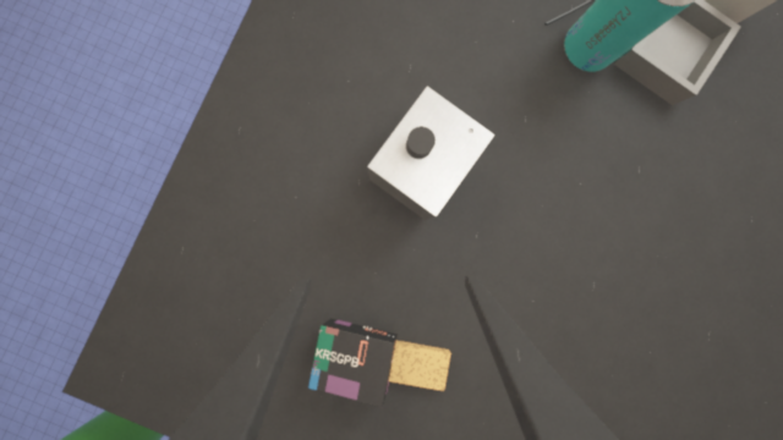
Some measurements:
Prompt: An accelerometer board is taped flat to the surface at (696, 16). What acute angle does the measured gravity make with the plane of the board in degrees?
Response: 0

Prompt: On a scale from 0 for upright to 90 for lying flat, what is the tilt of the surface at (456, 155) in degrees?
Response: 90

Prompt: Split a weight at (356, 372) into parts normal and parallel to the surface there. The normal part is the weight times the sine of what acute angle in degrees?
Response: 80

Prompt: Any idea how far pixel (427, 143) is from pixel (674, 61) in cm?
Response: 36.1

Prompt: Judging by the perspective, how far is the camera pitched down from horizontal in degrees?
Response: 87

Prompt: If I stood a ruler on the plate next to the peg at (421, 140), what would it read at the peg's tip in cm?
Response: 2.0

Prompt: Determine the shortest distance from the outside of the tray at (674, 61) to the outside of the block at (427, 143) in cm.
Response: 21.6

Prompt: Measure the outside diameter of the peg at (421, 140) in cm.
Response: 2.6

